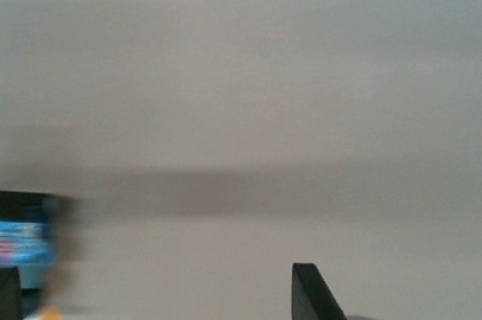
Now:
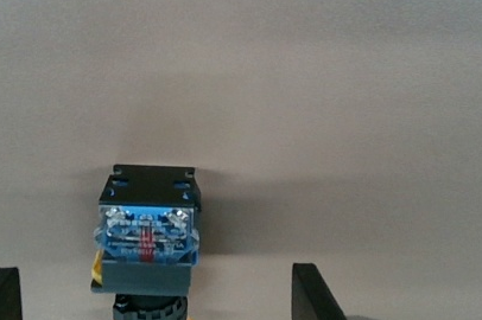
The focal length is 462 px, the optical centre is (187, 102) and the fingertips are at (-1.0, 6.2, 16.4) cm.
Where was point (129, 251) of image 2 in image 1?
out of view
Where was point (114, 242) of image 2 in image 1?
out of view
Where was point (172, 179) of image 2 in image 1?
[29, 202]
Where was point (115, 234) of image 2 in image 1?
out of view
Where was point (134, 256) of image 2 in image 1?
out of view
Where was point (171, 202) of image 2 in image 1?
[25, 218]
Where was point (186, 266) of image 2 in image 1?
[37, 265]
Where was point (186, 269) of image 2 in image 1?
[34, 268]
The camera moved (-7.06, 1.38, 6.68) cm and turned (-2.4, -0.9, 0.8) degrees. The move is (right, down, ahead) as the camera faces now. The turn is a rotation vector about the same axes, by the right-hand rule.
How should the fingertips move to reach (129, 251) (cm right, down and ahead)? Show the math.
In image 1: out of view, so can't triangulate
Depth: about 16.0 cm
Right of the camera = (x - centre x) * depth / focal length = (129 - 187) * 16.0 / 462 = -2.0 cm
Down from the camera = (y - centre y) * depth / focal length = (251 - 102) * 16.0 / 462 = 5.2 cm
From the fingertips = (right, down, depth) - fingertips = (-2.0, 5.2, 16.0) - (-1.0, 6.2, 16.4) = (-1.0, -1.0, -0.4) cm
Would the fingertips close on that exact spot? maybe
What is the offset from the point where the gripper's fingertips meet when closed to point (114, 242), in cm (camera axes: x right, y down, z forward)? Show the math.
In image 1: out of view, so can't triangulate
Depth: about 15.9 cm
Right of the camera = (x - centre x) * depth / focal length = (114 - 187) * 15.9 / 462 = -2.5 cm
Down from the camera = (y - centre y) * depth / focal length = (242 - 102) * 15.9 / 462 = 4.8 cm
From the fingertips = (right, down, depth) - fingertips = (-2.5, 4.8, 15.9) - (-1.0, 6.2, 16.4) = (-1.5, -1.4, -0.5) cm
Would the fingertips close on that exact spot? maybe
